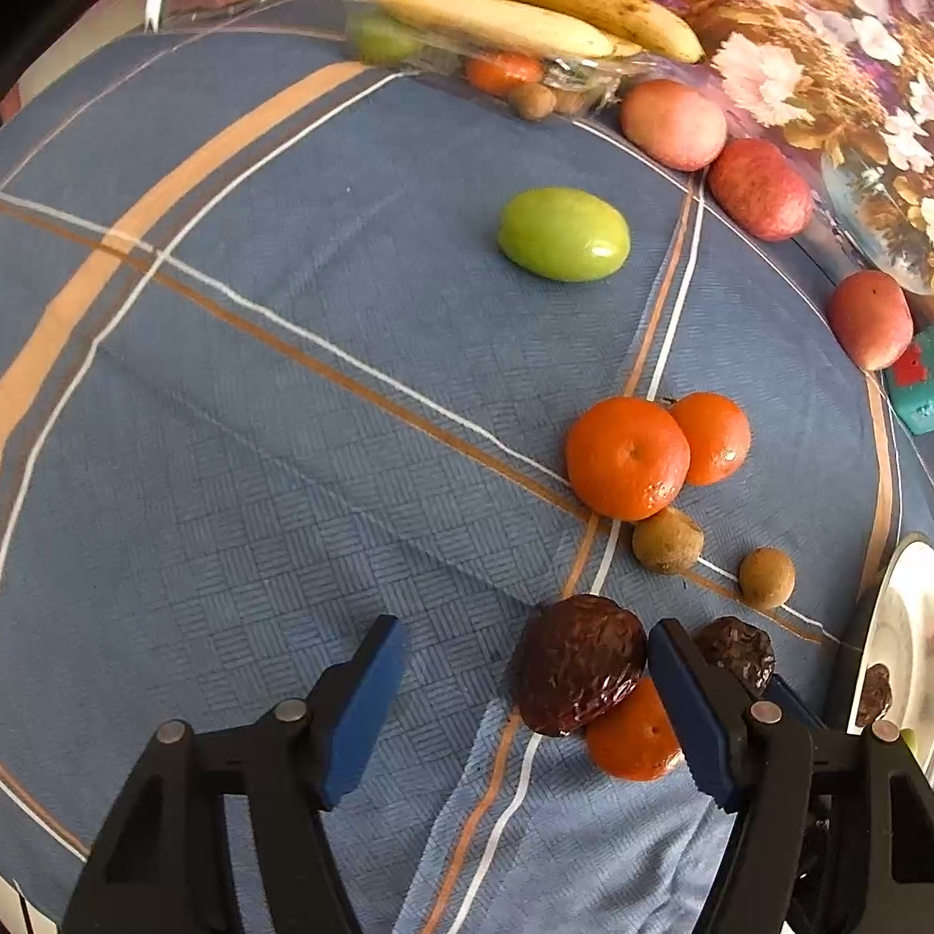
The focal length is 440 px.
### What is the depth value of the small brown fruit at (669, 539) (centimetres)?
The small brown fruit at (669, 539) sits 13.9 centimetres from the camera.

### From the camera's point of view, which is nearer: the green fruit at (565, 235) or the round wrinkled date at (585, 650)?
Measured from the camera, the closer of the green fruit at (565, 235) and the round wrinkled date at (585, 650) is the round wrinkled date.

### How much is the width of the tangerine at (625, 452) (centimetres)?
A gripper closing on the tangerine at (625, 452) needs an opening of about 3.9 centimetres.

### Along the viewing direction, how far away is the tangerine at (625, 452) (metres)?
The tangerine at (625, 452) sits 0.127 metres from the camera.

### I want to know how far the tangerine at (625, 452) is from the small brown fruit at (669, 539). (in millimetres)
As the crow flies, the tangerine at (625, 452) to the small brown fruit at (669, 539) is 34 millimetres.

